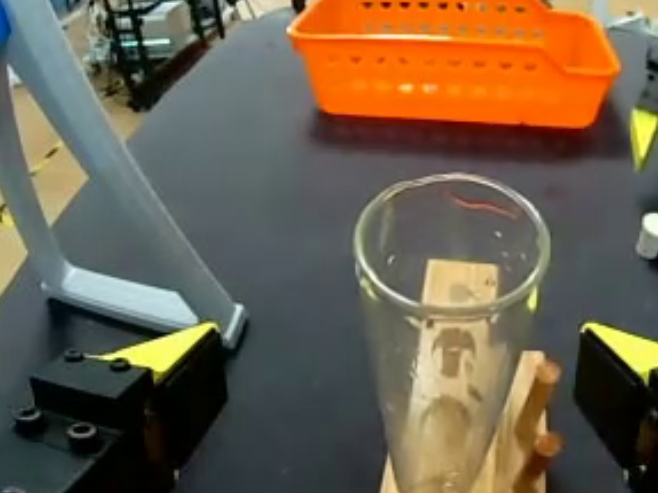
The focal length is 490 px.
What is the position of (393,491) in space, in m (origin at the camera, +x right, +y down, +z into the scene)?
(0.018, 0.081, 0.143)

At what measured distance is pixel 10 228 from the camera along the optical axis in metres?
1.635

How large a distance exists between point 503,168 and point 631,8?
3108 millimetres

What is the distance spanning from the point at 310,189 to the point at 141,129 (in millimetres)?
224

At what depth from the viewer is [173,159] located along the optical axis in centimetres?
43.3

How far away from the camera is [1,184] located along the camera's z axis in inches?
9.71

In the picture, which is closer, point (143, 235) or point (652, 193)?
point (143, 235)

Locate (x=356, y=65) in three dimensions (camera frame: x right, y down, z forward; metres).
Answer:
(0.022, -0.154, 0.394)

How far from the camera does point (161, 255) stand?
0.243 metres

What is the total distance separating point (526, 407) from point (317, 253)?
18.1cm

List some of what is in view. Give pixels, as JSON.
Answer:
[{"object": "clear test tube", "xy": [450, 324]}]

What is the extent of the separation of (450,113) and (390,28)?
155 millimetres

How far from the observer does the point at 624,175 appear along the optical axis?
0.339 meters

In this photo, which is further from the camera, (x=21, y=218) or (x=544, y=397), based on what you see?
(x=21, y=218)

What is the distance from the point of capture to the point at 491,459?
5.63 inches

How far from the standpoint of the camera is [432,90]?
397mm

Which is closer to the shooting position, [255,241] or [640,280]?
[640,280]

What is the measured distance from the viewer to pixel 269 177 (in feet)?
1.303
